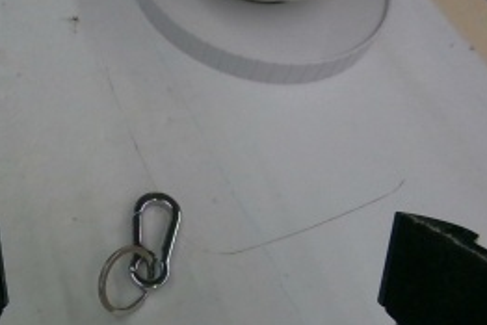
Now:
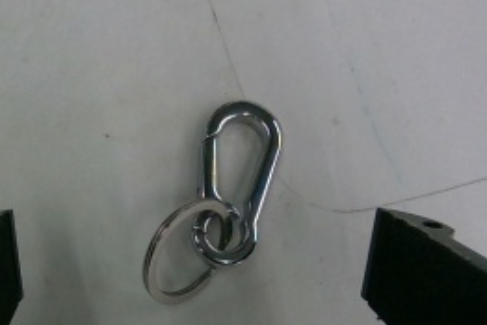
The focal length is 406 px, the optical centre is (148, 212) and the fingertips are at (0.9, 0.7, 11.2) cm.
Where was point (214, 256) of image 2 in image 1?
[145, 283]
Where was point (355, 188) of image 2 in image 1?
[232, 239]
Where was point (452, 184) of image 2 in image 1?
[292, 232]
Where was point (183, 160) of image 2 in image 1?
[122, 230]
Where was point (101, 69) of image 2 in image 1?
[69, 180]
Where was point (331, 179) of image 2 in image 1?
[215, 234]
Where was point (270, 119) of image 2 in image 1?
[173, 202]
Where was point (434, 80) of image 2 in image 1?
[272, 173]
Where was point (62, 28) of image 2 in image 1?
[44, 158]
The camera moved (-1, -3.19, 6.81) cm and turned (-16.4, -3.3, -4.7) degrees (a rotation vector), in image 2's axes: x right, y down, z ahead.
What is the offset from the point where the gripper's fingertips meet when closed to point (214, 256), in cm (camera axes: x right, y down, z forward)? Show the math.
In image 1: (145, 283)
Lens distortion: small
With the camera's turn undone = (145, 283) rotated by (16.4, 3.3, 4.7) degrees = (167, 166)
Parallax in y = 166 − 256 = -90 px
Pixels from centre = 166 − 212 = -46 px
Depth = (focal length × move down − pixels from centre × move ahead) / parallax = (406 × (-3.19) − (-46) × 6.81) / (-90) = (-1295.14 − (-313.26)) / (-90) = -981.88 / (-90) = 10.9 cm
Right of the camera = (x − centre x) × depth / focal length = (214 − 148) × 10.9 / 406 = 1.8 cm
Down from the camera = (y − centre y) × depth / focal length = (256 − 212) × 10.9 / 406 = 1.2 cm
From the fingertips = (right, down, depth) − fingertips = (1.8, 1.2, 10.9) − (0.9, 0.7, 11.2) = (0.9, 0.5, -0.3) cm
If I closed now, would that point be between the fingertips? yes
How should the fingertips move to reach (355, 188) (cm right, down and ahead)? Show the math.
In image 1: (232, 239)
Lens distortion: small
With the camera's turn undone = (232, 239) rotated by (16.4, 3.3, 4.7) degrees = (261, 129)
Parallax in x = 261 − 355 = -94 px
Pixels from centre = 261 − 148 = 113 px
Depth = (focal length × move right − pixels from centre × move ahead) / parallax = (406 × (-1) − 113 × 6.81) / (-94) = (-406 − 769.53) / (-94) = -1175.53 / (-94) = 12.5 cm
Right of the camera = (x − centre x) × depth / focal length = (355 − 148) × 12.5 / 406 = 6.4 cm
Down from the camera = (y − centre y) × depth / focal length = (188 − 212) × 12.5 / 406 = -0.7 cm
From the fingertips = (right, down, depth) − fingertips = (6.4, -0.7, 12.5) − (0.9, 0.7, 11.2) = (5.5, -1.4, 1.3) cm
If I closed now, would that point be between the fingertips? no
